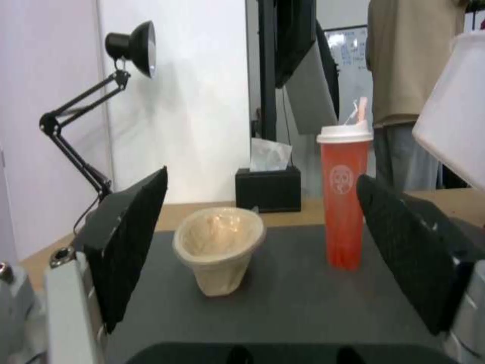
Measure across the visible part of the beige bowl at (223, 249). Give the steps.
Actual span ≈ 13.1 cm
Opposite edges: (179, 226), (248, 263)
Span in pixels = √((248 - 179)² + (263 - 226)²) = 78 px
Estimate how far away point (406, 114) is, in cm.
110.5
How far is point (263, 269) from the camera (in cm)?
44.2
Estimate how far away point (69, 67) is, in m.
0.868
